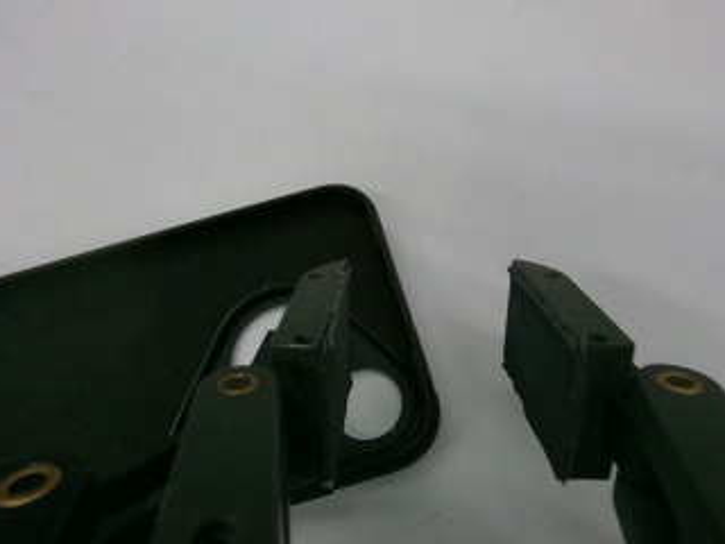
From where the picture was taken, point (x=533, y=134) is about 15.8 centimeters away.
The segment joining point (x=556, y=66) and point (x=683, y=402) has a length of 14.4 centimeters.
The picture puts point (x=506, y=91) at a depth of 16.8 centimeters.
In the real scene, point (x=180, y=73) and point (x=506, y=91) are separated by 12.2 centimeters, point to point.
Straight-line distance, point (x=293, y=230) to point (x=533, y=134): 8.4 centimeters.
